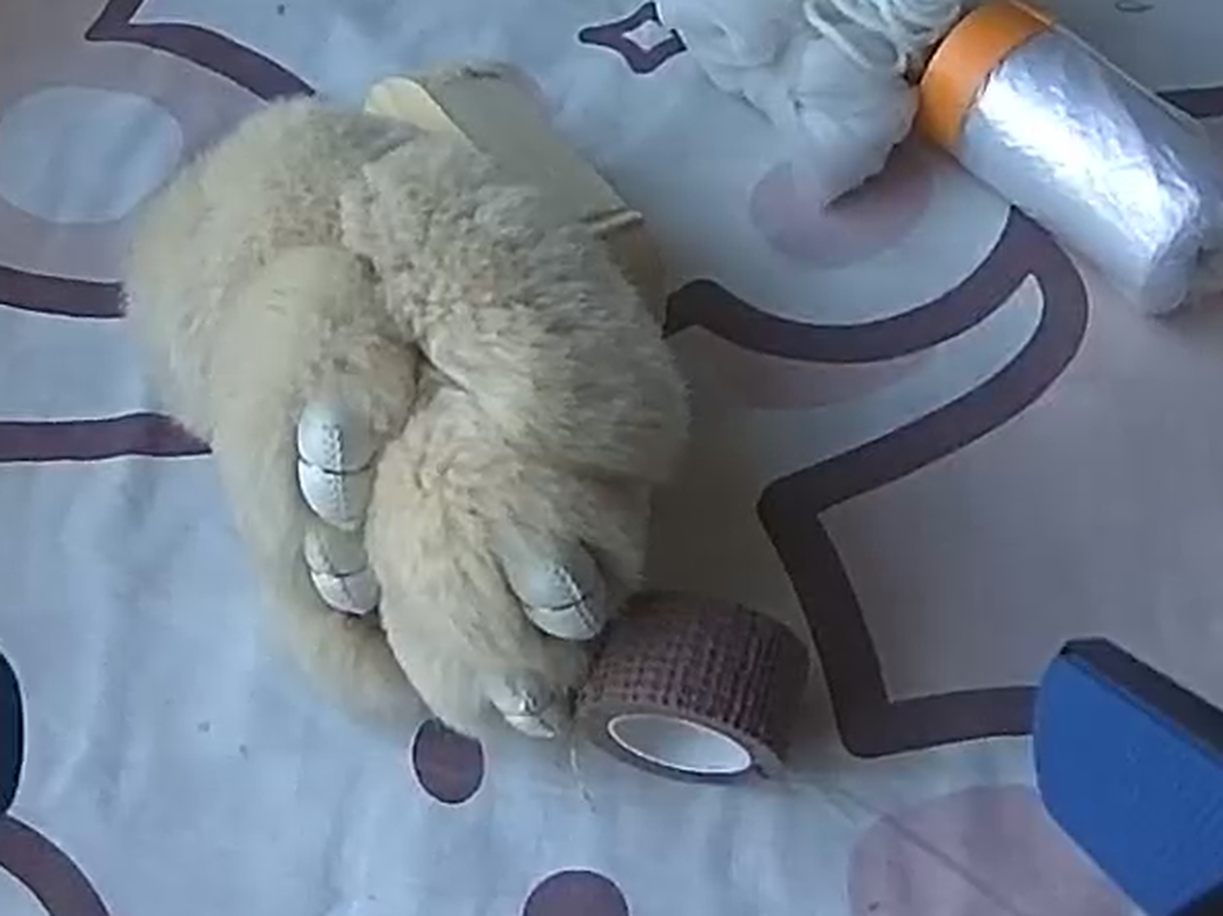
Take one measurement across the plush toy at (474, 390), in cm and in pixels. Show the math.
Physical span: about 9.2 cm
Edges: (233, 515), (647, 302)
Span in the image = sqrt((647 - 233)^2 + (515 - 302)^2) = 466 px
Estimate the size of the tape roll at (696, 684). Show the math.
Physical span: about 4.0 cm
Edges: (598, 658), (795, 719)
Span in the image = sqrt((795 - 598)^2 + (719 - 658)^2) = 206 px
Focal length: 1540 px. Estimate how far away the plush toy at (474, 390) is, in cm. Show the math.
Depth = focal length * physical span / span in the image = 1540 * 9.2 / 466 = 30.4 cm
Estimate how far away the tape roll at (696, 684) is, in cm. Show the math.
Depth = focal length * physical span / span in the image = 1540 * 4.0 / 206 = 29.9 cm
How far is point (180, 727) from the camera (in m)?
0.327
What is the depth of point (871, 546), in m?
0.337
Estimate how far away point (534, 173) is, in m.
0.350
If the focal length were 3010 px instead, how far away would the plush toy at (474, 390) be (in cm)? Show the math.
Depth = focal length * physical span / span in the image = 3010 * 9.2 / 466 = 59.4 cm
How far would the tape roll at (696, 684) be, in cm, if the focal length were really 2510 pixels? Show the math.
Depth = focal length * physical span / span in the image = 2510 * 4.0 / 206 = 48.7 cm
